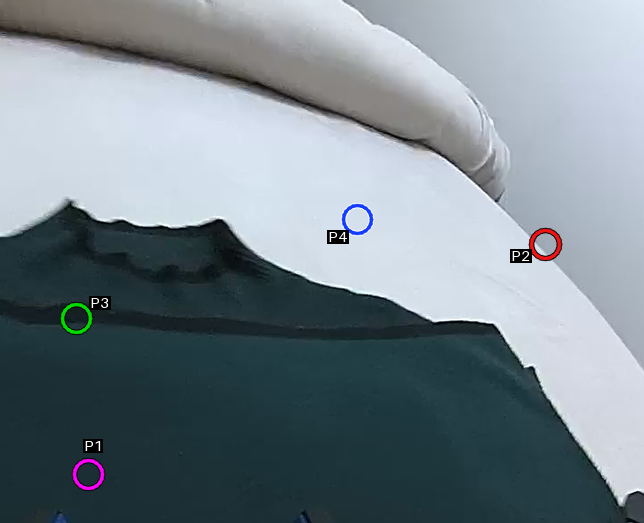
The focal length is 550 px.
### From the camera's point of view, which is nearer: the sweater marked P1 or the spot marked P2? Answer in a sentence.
Checking the sweater marked P1 against the spot marked P2, the one with less depth is the sweater marked P1.

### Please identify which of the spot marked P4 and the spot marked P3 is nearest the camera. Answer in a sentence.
For the spot marked P4 versus the spot marked P3, closer to the camera is the spot marked P3.

